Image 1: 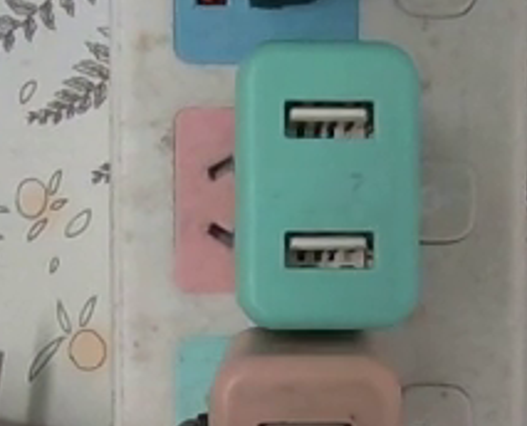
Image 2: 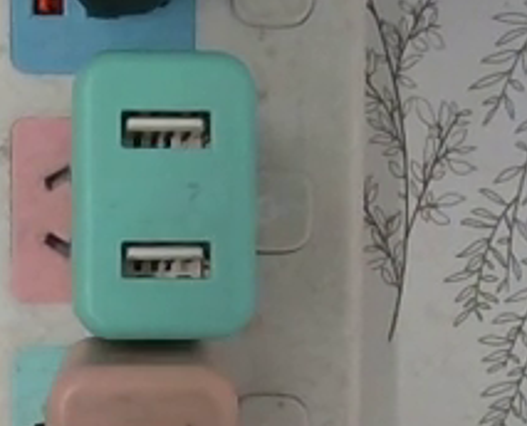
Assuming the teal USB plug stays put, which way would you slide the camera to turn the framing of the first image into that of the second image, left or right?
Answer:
right
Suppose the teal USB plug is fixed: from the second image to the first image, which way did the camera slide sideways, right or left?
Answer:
left
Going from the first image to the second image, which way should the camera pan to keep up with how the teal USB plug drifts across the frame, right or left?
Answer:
left
